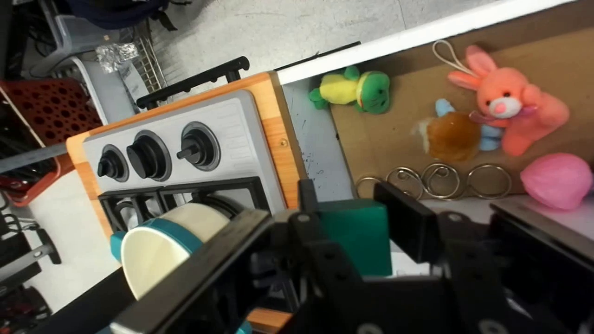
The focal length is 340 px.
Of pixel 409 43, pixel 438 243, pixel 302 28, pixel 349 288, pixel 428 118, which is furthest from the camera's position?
pixel 302 28

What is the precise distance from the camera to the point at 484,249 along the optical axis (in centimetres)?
9.9

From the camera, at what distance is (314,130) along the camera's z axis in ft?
1.04

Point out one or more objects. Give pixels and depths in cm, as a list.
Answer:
- green cubic block (357,239): 14.3 cm

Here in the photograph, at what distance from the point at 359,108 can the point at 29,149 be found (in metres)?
0.83

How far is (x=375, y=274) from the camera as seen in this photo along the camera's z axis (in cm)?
14.1

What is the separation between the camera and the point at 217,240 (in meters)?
0.11

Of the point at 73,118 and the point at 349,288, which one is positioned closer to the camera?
the point at 349,288

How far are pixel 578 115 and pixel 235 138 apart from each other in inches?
10.29

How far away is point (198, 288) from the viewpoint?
0.09 metres

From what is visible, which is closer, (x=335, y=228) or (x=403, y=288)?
(x=403, y=288)

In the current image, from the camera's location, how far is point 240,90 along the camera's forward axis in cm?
29.9

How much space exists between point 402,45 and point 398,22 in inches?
21.40

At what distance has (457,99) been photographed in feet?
0.91

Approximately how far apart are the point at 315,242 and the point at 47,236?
2.38 m

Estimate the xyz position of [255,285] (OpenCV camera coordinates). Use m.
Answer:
(-0.014, 0.041, 0.118)

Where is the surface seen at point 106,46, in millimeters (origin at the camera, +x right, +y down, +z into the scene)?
(-543, -347, 978)

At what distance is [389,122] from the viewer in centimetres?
31.3
